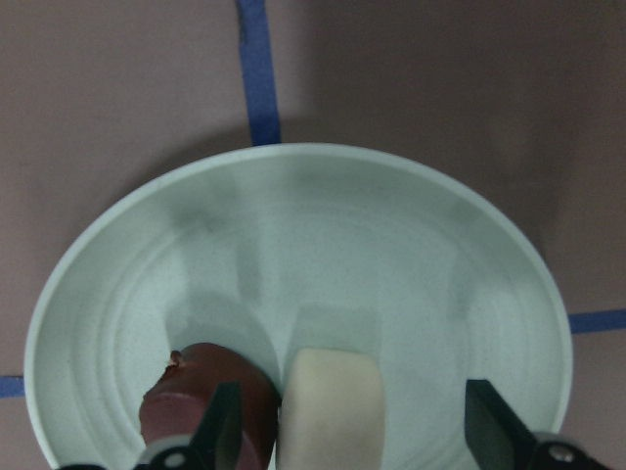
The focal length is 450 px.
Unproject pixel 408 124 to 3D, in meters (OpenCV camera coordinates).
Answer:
(0.032, -0.038, 0.157)

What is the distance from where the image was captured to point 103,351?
0.17 metres

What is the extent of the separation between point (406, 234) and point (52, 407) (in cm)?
14.5

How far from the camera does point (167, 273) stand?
0.550 ft

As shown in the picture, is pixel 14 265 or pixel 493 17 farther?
pixel 14 265

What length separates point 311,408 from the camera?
0.506ft

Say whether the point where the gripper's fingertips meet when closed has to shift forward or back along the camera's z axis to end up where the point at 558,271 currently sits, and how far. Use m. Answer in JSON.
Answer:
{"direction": "forward", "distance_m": 0.020}

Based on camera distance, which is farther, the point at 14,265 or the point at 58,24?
the point at 14,265

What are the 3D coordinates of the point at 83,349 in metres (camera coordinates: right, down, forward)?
(-0.088, 0.043, 0.170)

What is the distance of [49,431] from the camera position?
0.549 feet

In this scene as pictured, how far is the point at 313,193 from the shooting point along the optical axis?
15.6 cm

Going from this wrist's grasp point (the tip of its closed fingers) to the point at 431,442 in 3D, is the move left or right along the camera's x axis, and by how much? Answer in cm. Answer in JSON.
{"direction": "right", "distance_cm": 3.9}

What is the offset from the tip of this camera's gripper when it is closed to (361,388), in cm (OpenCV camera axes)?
(0.4, -0.3, 0.1)

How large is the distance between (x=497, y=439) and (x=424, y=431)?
83mm

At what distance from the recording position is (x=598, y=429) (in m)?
0.21

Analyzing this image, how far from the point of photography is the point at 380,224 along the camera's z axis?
16.4cm

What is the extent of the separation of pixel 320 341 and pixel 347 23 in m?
0.12

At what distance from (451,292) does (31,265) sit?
0.16m

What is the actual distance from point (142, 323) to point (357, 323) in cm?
8.4

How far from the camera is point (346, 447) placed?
152 mm

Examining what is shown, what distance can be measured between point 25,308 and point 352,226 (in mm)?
131

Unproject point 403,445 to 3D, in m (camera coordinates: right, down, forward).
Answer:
(0.039, 0.095, 0.203)

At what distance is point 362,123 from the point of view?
0.512 feet

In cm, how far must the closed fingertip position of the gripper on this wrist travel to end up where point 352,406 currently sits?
0.4

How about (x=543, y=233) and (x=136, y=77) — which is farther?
(x=543, y=233)
